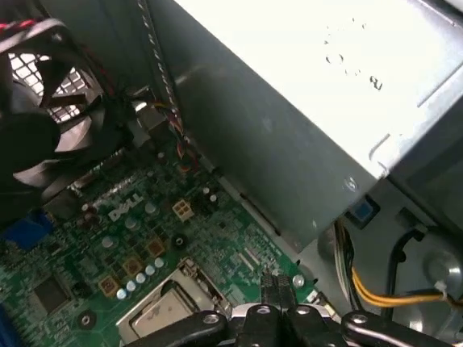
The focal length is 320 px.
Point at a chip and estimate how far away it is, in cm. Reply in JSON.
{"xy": [51, 294], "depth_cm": 20.7}
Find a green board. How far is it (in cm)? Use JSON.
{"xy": [223, 234], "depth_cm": 23.0}
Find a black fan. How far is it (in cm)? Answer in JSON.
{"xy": [45, 153], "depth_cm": 15.8}
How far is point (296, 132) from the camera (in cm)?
12.0
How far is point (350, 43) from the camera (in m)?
0.120
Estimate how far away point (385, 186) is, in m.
0.260
